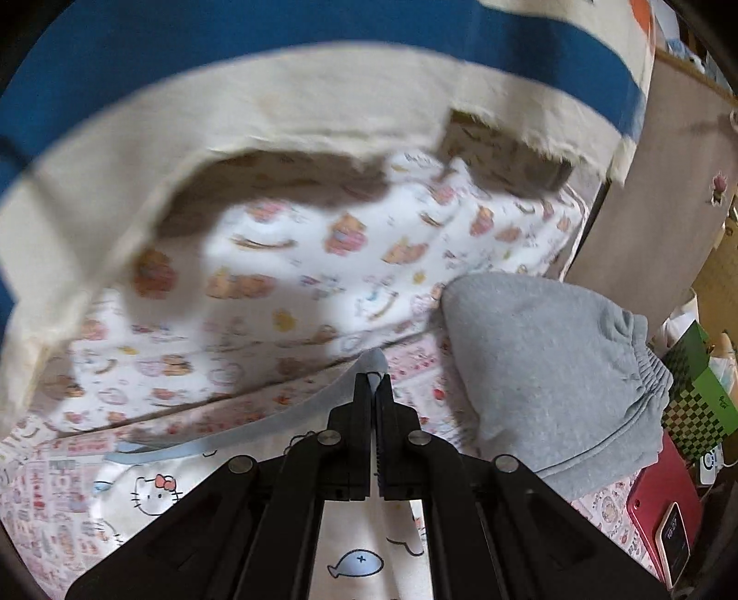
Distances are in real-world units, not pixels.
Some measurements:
1. Please compute the straight-line distance between pixel (541,115) and pixel (329,109). A rough figure will do.
7 inches.
2. How far is pixel (541,115) from where the picture was taken? A rough figure will do.
6 inches.
3. need distance pixel (131,381) to pixel (429,263)
A rough figure will do.
12 inches.
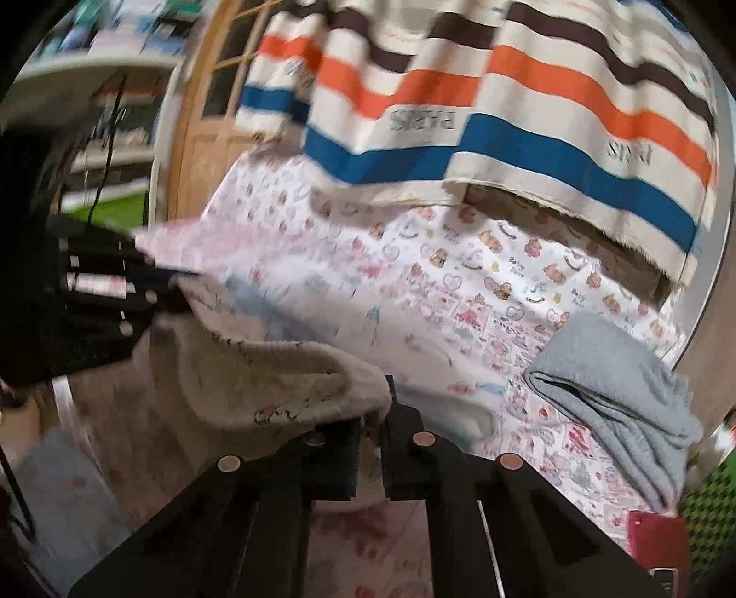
4. Please compute the straight-line distance between pixel (512,183) and pixel (267,145). A rough figure will do.
25 inches.
5. How far is the wooden door at (203,124) from where the picture was taken? A rough figure will do.
36 inches.
6. need distance the wooden door at (203,124) to pixel (502,435)
A rough figure will do.
57 inches.
